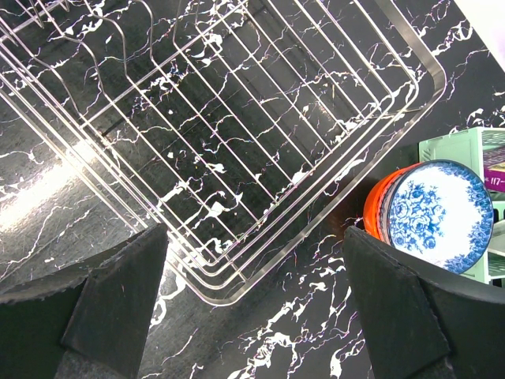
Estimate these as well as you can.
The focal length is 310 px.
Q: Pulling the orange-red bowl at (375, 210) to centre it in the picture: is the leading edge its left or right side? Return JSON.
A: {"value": "left"}
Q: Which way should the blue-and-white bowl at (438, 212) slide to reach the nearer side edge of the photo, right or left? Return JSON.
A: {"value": "right"}
